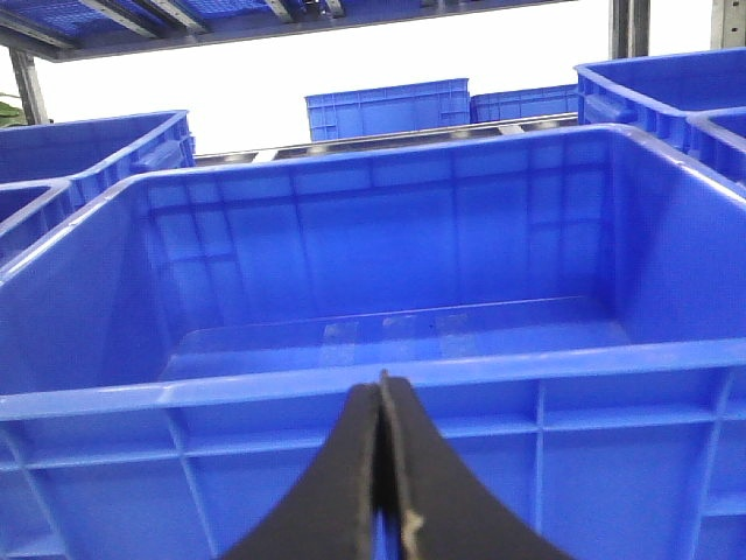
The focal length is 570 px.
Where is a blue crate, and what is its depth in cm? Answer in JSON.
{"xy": [434, 104], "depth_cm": 142.2}
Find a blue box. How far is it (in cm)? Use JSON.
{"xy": [718, 131], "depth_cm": 42.4}
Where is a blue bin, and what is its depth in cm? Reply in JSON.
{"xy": [550, 279], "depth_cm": 52.2}
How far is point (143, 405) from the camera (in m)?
0.208
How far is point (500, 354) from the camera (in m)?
0.468
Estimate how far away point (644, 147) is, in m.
0.412
